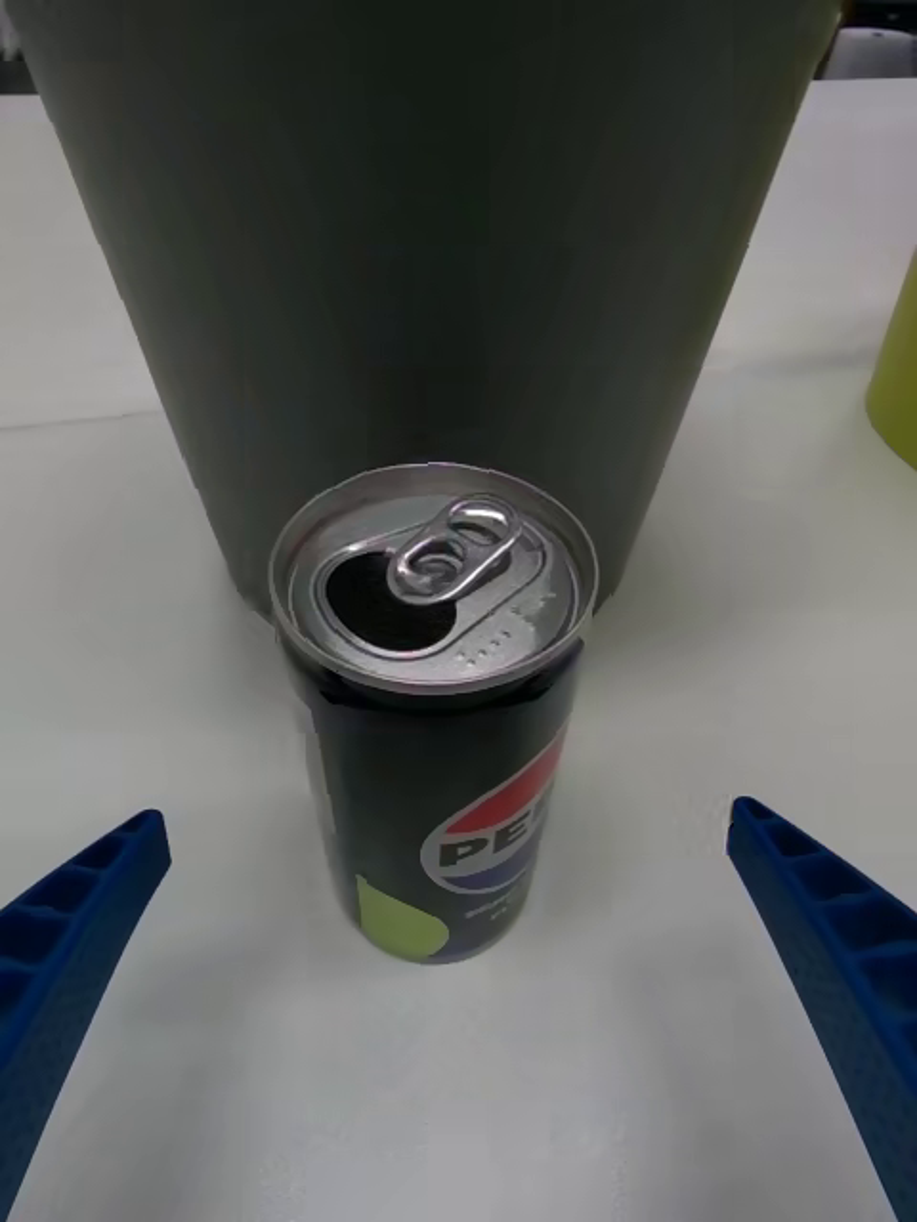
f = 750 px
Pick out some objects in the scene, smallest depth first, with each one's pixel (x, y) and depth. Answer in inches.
black pepsi can: [432, 619], 4.6 in
dark gray bin: [339, 239], 5.4 in

